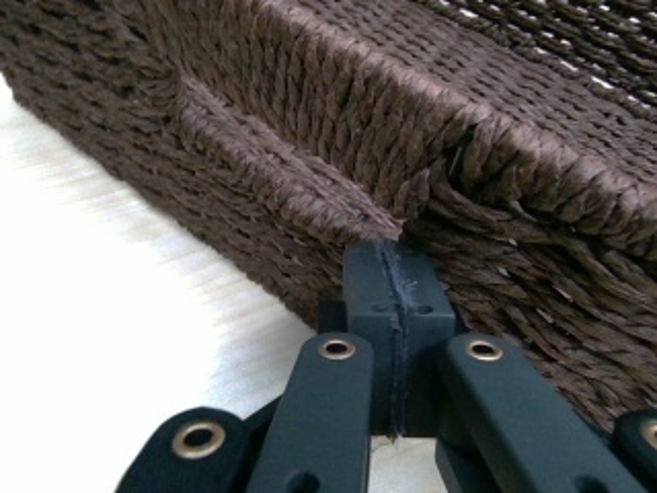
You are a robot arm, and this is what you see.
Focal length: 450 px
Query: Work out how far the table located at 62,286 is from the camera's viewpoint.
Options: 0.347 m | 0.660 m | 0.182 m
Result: 0.182 m
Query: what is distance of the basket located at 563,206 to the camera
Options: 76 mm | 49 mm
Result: 76 mm
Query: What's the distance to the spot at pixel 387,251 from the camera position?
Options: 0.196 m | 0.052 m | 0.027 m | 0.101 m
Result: 0.101 m
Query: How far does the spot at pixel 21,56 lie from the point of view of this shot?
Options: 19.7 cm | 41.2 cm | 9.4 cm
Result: 19.7 cm
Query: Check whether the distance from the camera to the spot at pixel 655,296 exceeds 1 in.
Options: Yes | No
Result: Yes
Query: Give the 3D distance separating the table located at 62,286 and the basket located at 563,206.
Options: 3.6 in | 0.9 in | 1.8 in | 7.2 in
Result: 7.2 in
